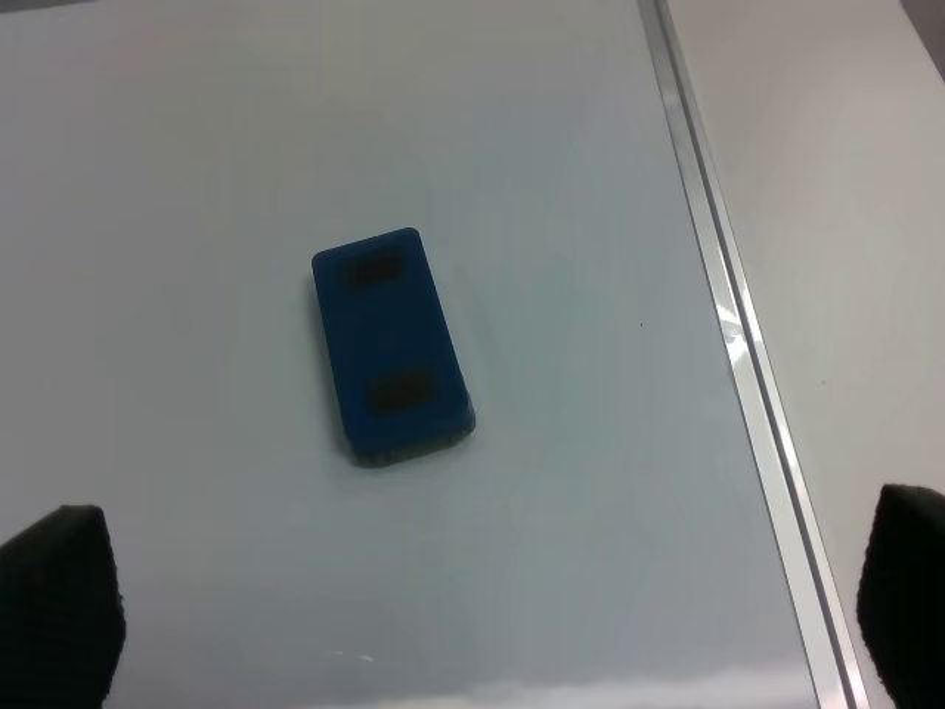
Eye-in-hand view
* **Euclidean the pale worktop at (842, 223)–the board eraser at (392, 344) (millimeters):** 231
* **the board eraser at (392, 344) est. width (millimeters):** 55
